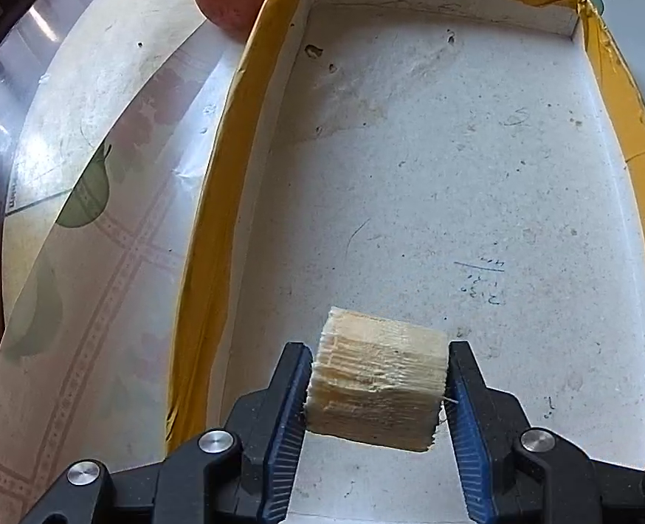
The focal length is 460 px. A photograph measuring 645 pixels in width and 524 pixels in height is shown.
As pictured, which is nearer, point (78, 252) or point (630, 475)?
point (630, 475)

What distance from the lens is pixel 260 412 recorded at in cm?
9.1

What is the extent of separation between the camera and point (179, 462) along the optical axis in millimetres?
75

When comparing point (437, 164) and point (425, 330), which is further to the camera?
point (437, 164)

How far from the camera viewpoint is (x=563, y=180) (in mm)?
202

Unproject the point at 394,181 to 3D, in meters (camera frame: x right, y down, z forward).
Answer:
(0.033, -0.038, 0.208)

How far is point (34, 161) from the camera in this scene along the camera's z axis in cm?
27.8

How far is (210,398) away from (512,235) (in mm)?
145

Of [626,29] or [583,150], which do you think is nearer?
[583,150]

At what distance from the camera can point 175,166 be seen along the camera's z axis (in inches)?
8.93

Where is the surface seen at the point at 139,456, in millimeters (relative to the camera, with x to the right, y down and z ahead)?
(-78, 81, 167)

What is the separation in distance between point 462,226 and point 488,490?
0.144 meters

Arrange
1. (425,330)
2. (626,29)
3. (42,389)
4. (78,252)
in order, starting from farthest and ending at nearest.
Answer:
1. (626,29)
2. (78,252)
3. (42,389)
4. (425,330)

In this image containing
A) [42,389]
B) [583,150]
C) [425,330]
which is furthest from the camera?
[583,150]

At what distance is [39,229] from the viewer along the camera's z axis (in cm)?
25.4

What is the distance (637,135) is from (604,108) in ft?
0.141

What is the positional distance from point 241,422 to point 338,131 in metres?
0.165

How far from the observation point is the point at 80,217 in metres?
0.179

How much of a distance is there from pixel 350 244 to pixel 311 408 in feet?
0.349

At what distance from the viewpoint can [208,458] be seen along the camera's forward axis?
0.250ft

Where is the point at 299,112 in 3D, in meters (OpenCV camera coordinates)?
(-0.013, -0.076, 0.225)

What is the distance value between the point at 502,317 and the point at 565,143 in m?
0.106

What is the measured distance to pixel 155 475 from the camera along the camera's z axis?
7.6cm
